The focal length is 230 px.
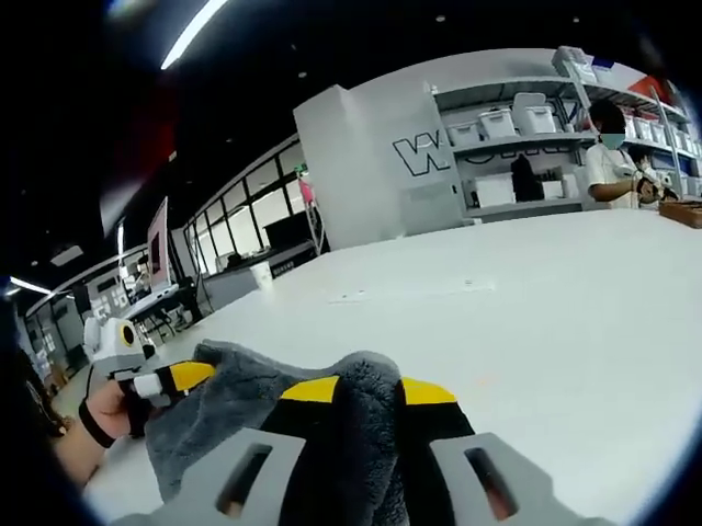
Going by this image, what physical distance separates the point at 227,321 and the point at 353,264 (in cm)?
42.4

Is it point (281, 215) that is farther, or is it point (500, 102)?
point (281, 215)

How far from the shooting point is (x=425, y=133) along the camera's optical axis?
2090 millimetres

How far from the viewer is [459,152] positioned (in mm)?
1737

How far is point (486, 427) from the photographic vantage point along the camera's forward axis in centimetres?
11.3

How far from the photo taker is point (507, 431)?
0.10 meters

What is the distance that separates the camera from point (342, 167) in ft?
8.09

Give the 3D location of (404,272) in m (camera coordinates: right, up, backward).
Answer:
(0.091, 0.001, -0.510)

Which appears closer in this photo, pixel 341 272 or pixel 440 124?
pixel 341 272

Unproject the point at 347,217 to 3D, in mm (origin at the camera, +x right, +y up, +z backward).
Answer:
(-187, 644, -2639)

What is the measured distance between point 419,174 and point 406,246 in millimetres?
1780

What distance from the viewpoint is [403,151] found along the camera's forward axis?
223.9 centimetres

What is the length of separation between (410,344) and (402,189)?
7.753 feet

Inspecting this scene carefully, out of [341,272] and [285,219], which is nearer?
[341,272]

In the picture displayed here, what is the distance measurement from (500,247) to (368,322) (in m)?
0.38

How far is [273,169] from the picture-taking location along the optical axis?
3.58 meters

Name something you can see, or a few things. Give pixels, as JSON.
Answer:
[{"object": "towel", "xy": [247, 400]}]

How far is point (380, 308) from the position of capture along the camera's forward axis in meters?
0.36
